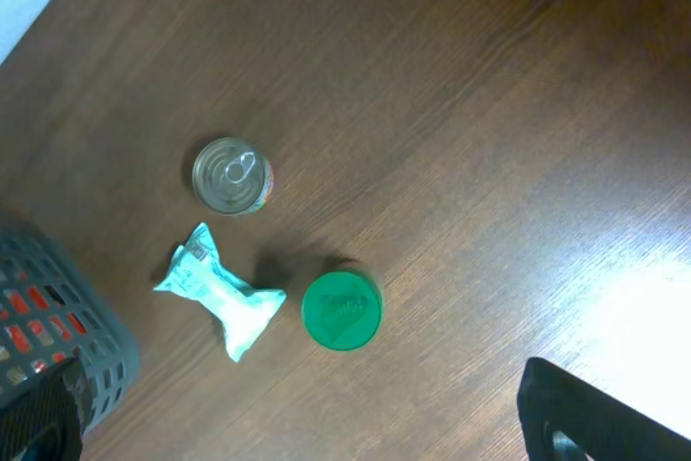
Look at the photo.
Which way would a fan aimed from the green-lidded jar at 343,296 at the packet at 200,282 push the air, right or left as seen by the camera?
left
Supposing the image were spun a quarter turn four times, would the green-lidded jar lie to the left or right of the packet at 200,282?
right
